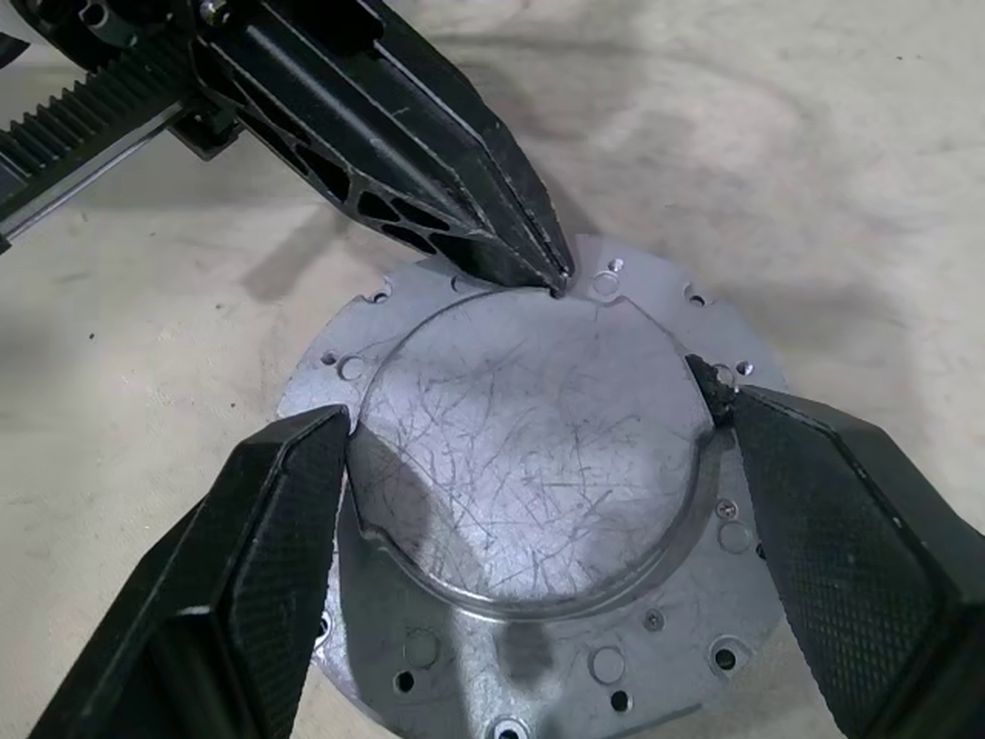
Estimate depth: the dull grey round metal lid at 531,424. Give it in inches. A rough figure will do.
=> It's about 4 in away.
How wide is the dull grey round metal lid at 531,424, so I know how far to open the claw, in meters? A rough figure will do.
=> I'd say 0.06 m.
